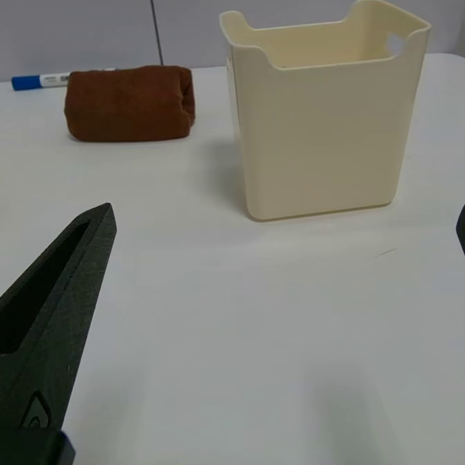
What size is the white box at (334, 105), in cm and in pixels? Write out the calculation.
True size ≈ 14.1 cm
Opposite edges: (324, 22), (347, 210)
Size in pixels = √((347 − 324)² + (210 − 22)²) = 189 px
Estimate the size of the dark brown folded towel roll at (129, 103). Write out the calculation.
True size ≈ 12.6 cm
Opposite edges: (64, 107), (194, 101)
Size in pixels = √((194 − 64)² + (107 − 101)²) = 130 px
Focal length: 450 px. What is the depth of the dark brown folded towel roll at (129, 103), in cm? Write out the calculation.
Distance = focal length × true size ÷ size in pixels = 450 × 12.6 ÷ 130 = 43.6 cm
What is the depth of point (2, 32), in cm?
58.6
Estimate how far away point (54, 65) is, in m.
0.612
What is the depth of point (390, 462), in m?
0.185
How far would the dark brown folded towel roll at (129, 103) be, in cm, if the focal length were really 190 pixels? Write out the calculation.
Distance = focal length × true size ÷ size in pixels = 190 × 12.6 ÷ 130 = 18.4 cm
